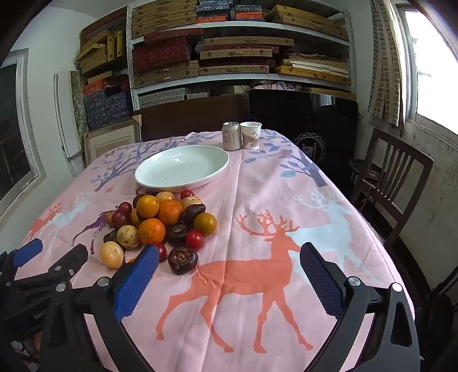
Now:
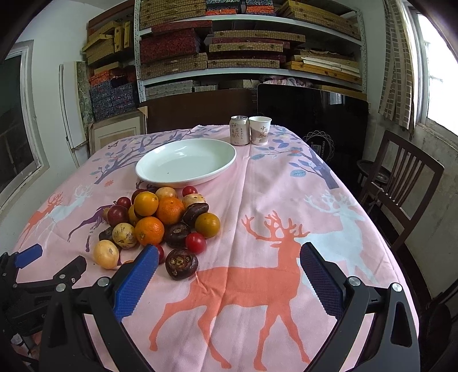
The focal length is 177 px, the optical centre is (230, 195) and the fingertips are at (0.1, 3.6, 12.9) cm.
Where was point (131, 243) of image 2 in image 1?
[135, 243]
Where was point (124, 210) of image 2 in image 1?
[126, 214]
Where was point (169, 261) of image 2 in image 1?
[172, 257]
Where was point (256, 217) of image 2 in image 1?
[250, 215]
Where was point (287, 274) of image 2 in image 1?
[280, 264]
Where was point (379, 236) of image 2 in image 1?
[367, 228]
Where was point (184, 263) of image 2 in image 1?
[185, 258]
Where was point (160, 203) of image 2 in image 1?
[160, 205]
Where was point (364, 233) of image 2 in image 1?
[352, 225]
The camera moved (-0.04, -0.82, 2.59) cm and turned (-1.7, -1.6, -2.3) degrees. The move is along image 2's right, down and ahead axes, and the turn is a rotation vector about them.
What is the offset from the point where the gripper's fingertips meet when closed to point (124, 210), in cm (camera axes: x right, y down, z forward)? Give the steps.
Match in image 1: (126, 214)
Lens distortion: too large to triangulate
Depth ≈ 25.7 cm
Right of the camera ≈ -17.7 cm
Down from the camera ≈ 2.6 cm
From the fingertips = (right, down, depth) − fingertips = (-17.7, 2.6, 25.7) − (0.1, 3.6, 12.9) = (-17.8, -1.0, 12.8) cm
Would closing now pinch that exact spot? no
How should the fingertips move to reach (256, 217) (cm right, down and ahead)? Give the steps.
Match in image 1: (250, 215)
Lens distortion: small
Without the rotation = (250, 215) rotated by (1.7, 1.6, 2.3) degrees = (254, 211)
Shift in y = 211 − 217 = -6 px, too small to triangulate
Depth ≈ 28.7 cm
Right of the camera ≈ 4.4 cm
Down from the camera ≈ 3.7 cm
From the fingertips = (right, down, depth) − fingertips = (4.4, 3.7, 28.7) − (0.1, 3.6, 12.9) = (4.3, 0.1, 15.8) cm
Would closing now pinch that exact spot? no
